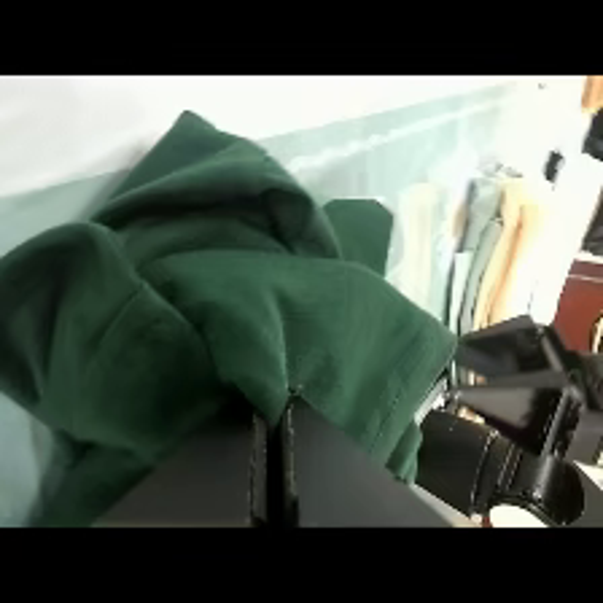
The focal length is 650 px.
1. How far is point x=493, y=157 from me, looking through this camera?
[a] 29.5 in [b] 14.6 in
a
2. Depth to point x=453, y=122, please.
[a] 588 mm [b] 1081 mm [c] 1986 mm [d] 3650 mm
a
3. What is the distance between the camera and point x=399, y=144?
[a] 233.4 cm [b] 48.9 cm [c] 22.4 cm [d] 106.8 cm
b
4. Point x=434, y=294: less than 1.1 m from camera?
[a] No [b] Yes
b
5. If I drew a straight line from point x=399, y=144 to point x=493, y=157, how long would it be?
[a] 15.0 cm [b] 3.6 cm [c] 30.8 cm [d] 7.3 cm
c
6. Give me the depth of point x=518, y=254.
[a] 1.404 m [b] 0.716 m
b
